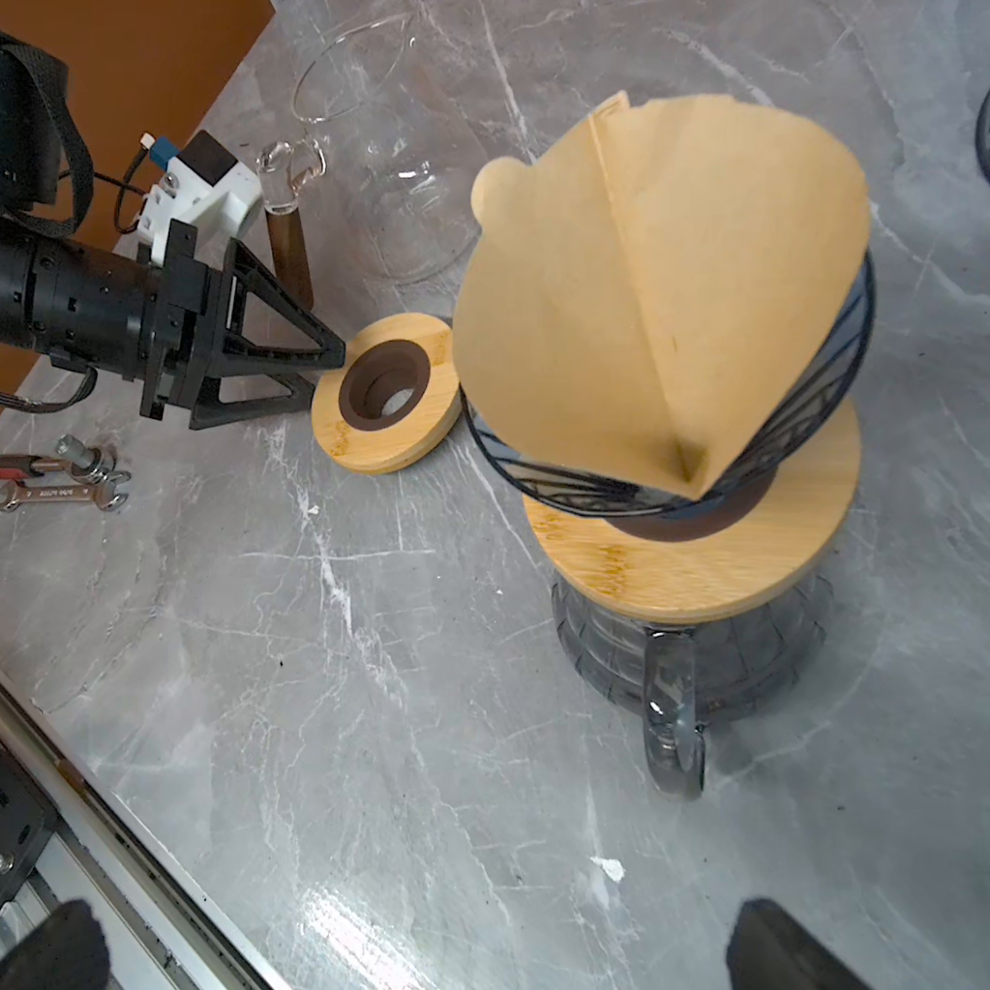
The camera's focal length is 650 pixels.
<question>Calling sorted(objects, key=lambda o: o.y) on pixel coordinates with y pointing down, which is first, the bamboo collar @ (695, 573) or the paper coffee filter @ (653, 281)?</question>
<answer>The paper coffee filter.</answer>
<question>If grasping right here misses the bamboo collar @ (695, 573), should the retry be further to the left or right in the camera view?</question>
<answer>Right.</answer>
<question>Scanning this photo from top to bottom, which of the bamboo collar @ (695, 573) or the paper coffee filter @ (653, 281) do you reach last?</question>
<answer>The bamboo collar.</answer>
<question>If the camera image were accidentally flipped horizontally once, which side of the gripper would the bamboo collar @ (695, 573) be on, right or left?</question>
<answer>Left.</answer>
